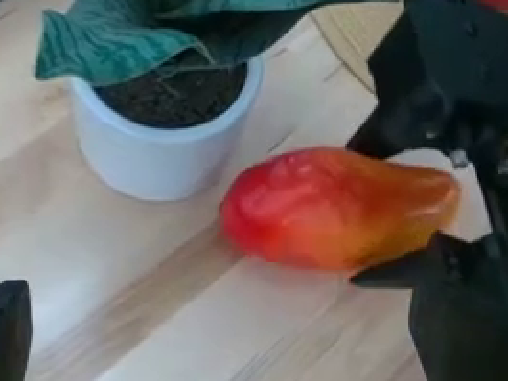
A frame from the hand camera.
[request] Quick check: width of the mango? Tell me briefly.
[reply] Roughly 0.062m.
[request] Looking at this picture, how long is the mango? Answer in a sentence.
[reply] It comes to about 0.113m.
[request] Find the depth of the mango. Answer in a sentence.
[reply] It's roughly 0.298m from the lens.
